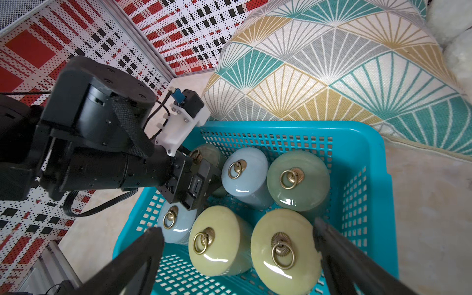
What planar nudge makes the fingers point straight at the pillow @ (x=317, y=59)? I need it in centimeters. Roughly is fine. Reply in plain English.
Answer:
It needs 11 centimeters to the right and 9 centimeters up.
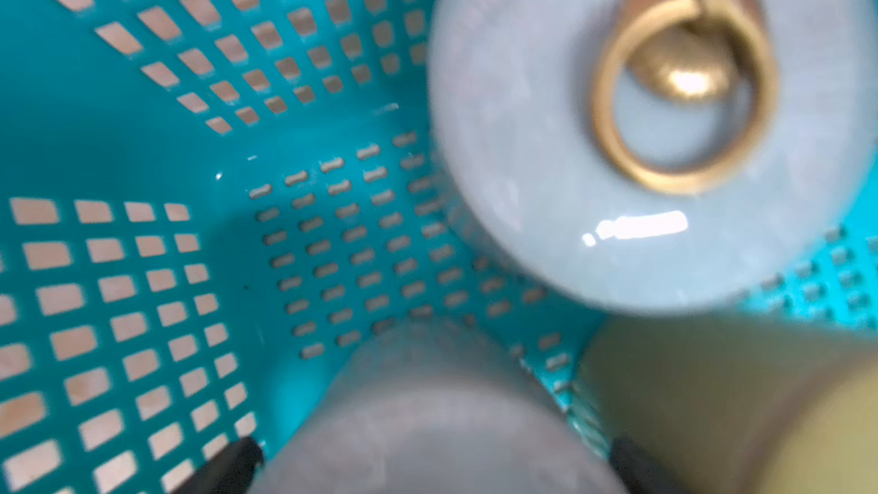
What planar nudge makes the fingers point straight at the basket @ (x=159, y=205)? I need it in centimeters. Roughly is fine. Reply in plain English.
Answer:
It needs 9 centimeters to the left and 4 centimeters up.
